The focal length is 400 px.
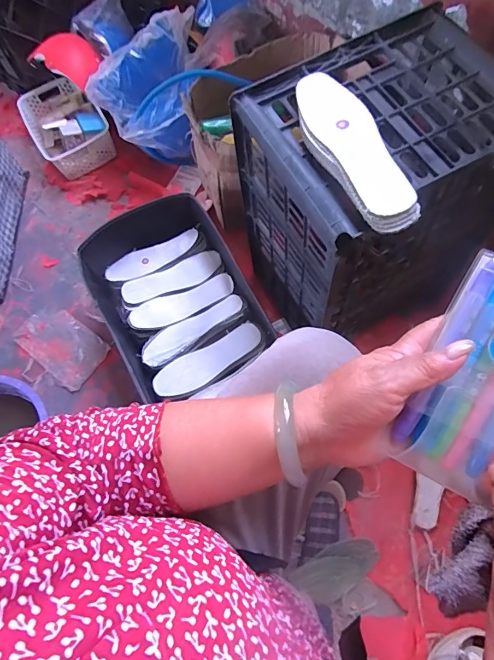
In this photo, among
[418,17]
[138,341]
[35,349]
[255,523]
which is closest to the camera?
[255,523]

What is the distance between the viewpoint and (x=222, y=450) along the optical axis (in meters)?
0.282

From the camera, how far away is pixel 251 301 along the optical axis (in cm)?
81.4

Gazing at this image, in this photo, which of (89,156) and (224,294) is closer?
(224,294)

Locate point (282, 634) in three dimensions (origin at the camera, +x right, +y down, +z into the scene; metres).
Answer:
(0.022, 0.192, 0.253)

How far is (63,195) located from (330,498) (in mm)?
1045

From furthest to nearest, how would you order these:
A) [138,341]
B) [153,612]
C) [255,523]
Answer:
[138,341] > [255,523] > [153,612]

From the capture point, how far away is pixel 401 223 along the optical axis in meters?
0.425

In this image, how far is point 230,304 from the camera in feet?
2.663

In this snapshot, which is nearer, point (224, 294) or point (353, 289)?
point (353, 289)

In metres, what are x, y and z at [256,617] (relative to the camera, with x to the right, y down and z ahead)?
(0.006, 0.173, 0.243)

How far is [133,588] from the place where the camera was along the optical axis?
0.211 meters

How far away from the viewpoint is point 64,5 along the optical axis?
1.195 meters

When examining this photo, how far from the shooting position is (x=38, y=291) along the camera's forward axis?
1000 millimetres

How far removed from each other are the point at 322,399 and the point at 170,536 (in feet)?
0.442

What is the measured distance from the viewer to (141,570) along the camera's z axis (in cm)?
22.6

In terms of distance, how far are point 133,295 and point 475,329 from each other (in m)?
0.727

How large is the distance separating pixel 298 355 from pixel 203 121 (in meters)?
0.732

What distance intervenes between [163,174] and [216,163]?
0.341 meters

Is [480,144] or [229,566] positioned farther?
[480,144]

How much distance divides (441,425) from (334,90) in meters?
0.424

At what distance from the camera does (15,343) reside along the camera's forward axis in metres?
0.951

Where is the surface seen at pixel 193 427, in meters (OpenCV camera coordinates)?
(-0.039, 0.071, 0.295)
